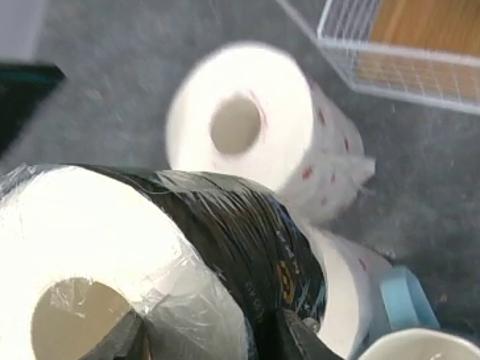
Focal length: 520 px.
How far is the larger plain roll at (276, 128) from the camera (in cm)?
35.6
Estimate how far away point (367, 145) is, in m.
0.402
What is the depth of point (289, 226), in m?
0.193
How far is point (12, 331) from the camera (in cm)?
14.5
